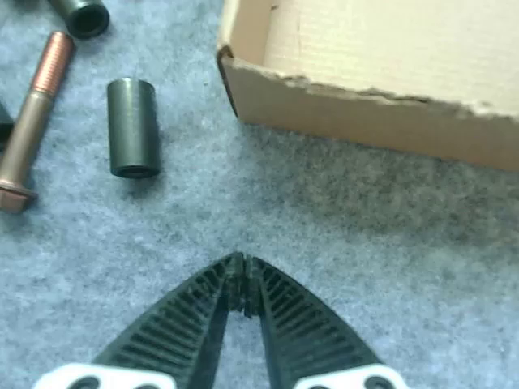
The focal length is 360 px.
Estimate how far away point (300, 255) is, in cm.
13.9
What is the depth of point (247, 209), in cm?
14.2
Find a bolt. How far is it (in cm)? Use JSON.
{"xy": [32, 113], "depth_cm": 14.1}
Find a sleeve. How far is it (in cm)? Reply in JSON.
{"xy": [134, 125], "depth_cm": 13.3}
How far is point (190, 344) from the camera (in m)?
0.087
